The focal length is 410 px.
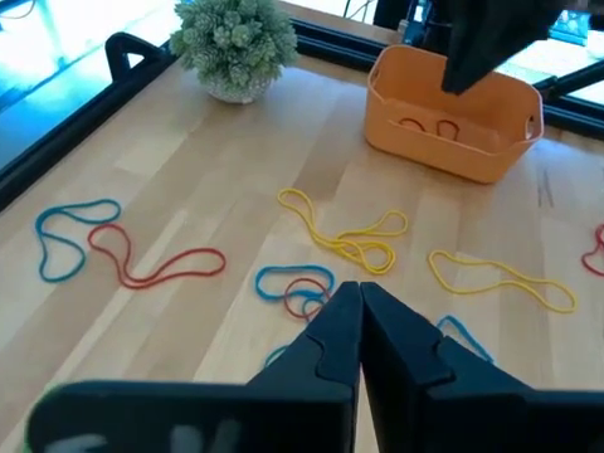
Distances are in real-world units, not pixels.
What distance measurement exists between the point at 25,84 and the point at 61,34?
1.663 ft

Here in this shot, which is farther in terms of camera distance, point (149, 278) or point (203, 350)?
point (149, 278)

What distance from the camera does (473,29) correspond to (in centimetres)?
31.9

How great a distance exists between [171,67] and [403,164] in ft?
1.153

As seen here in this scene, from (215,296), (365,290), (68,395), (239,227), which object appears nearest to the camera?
(68,395)

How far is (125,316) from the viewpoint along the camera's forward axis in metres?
0.334

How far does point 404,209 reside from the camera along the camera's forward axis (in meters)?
0.451

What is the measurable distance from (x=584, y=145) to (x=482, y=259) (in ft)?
1.021

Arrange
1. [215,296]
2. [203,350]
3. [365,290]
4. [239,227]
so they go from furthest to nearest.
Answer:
[239,227], [215,296], [203,350], [365,290]

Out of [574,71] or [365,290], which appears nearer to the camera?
[365,290]

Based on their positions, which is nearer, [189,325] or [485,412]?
[485,412]

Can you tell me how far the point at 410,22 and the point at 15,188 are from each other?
589 mm

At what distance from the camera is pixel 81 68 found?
206.2 cm

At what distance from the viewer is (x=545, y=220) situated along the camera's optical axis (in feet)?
1.526

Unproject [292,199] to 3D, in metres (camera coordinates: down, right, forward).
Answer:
(-0.029, -0.010, 0.441)

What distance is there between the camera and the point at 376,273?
0.390m

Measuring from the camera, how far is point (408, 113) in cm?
56.9

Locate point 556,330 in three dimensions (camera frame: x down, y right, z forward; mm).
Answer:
(97, 238, 372)

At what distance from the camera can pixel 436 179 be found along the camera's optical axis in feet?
1.610

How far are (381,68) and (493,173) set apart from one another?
7.68 inches

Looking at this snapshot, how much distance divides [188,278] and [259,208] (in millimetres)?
108

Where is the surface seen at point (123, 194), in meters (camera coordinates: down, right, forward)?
(-0.033, -0.181, 0.418)

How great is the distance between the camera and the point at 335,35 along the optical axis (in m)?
0.665
